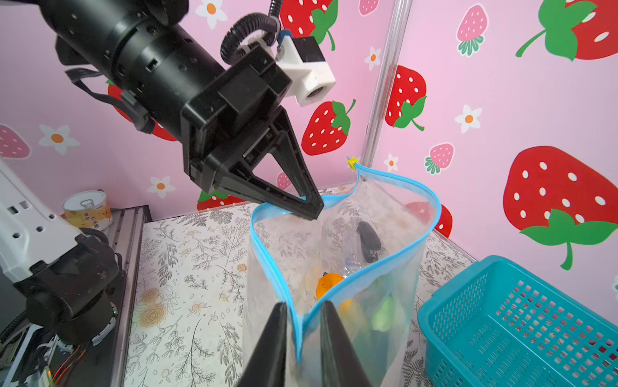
For my depth test, please say which of pixel [535, 234] and pixel [35, 311] is the farther object. Answer in a sentence.
Answer: Between pixel [535, 234] and pixel [35, 311], the object deeper in the scene is pixel [535, 234].
Which one is more in the foreground, pixel [192, 125] or pixel [527, 194]? Answer in a sentence.
Answer: Weighing pixel [192, 125] against pixel [527, 194] for camera distance, the nearer is pixel [192, 125].
Quick one: depth of pixel [137, 159] (centimetres)? Answer in a sentence.
Answer: The camera is separated from pixel [137, 159] by 56.0 cm.
Which is farther out, pixel [522, 152] or pixel [512, 316]? Answer in a sentence.
Answer: Ranking pixel [522, 152] and pixel [512, 316] by depth, the farther comes out as pixel [522, 152].
Please determine how far apart pixel [512, 316] and pixel [522, 152] are. Report lengths in centimetres. Answer in a sentence.
Answer: The distance from pixel [512, 316] to pixel [522, 152] is 30.8 cm.
